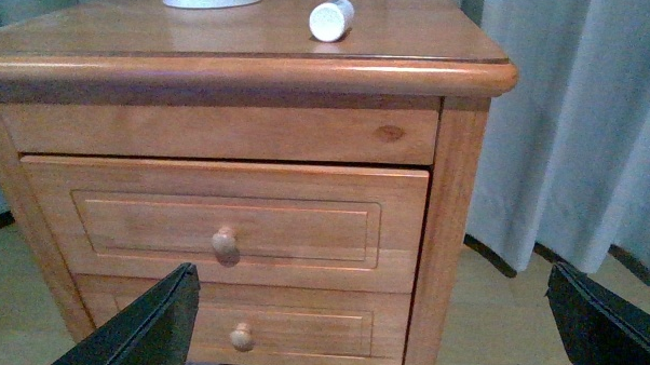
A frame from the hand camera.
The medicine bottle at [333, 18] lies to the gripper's left.
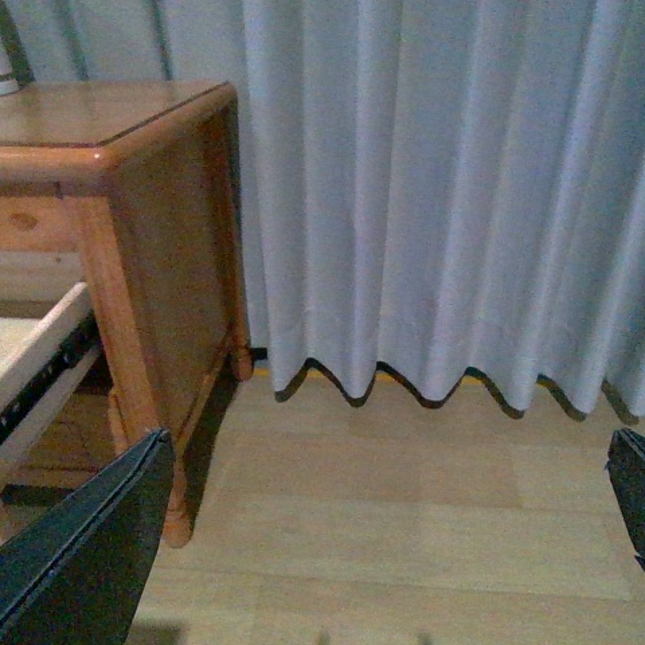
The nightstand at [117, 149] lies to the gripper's left.
